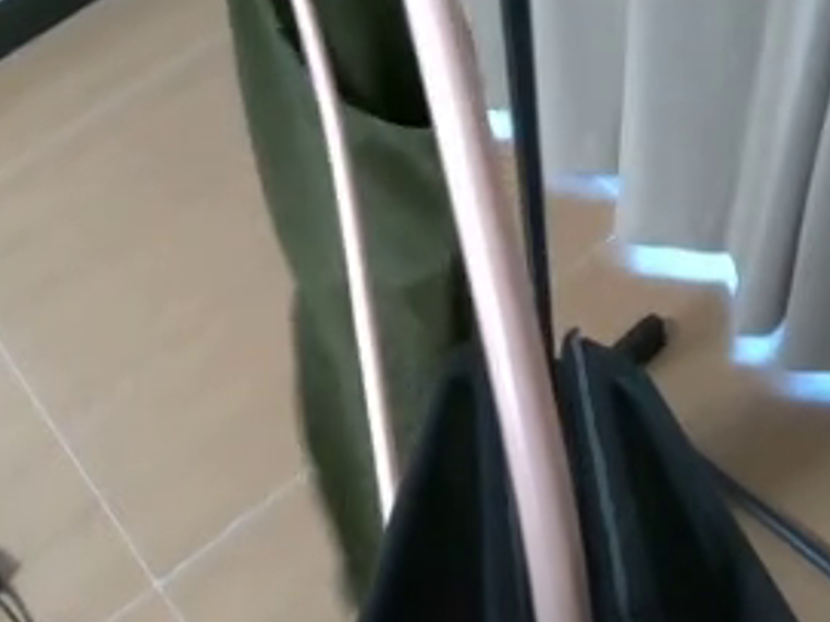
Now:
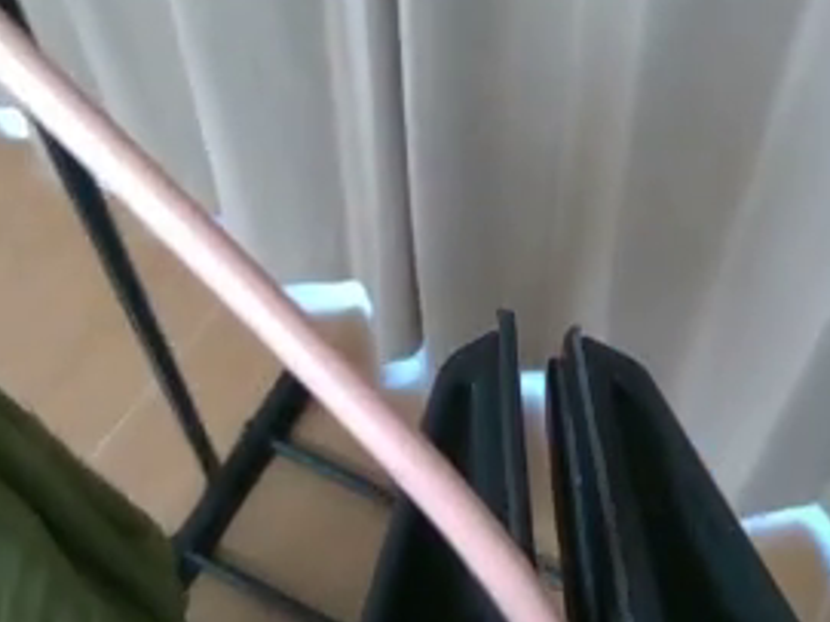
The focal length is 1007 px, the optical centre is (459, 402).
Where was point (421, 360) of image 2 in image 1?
[774, 340]
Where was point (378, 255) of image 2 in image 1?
[763, 227]
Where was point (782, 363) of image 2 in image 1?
out of view
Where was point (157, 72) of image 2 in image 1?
[598, 20]
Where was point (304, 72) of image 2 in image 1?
[743, 30]
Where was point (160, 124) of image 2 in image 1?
[586, 71]
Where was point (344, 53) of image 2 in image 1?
[785, 18]
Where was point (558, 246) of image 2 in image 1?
out of view
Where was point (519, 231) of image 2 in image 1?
out of view
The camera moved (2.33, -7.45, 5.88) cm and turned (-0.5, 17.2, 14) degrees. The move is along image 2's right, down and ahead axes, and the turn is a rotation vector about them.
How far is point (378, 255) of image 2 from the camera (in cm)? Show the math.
Match in image 1: (763, 227)
Lens distortion: small
Corrected for the turn = (763, 227) rotated by (0.5, -17.2, -14) degrees = (405, 195)
Parallax in y = 195 − 255 = -60 px
Pixels from centre = 195 − 402 = -207 px
Depth = (focal length × move down − pixels from centre × move ahead) ÷ parallax = (1007 × (-7.45) − (-207) × 5.88) ÷ (-60) = (-7502.15 − (-1217.16)) ÷ (-60) = -6284.99 ÷ (-60) = 104.7 cm
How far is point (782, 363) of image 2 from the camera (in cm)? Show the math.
Match in image 1: out of view, so can't triangulate
Estimated depth ≈ 92.1 cm
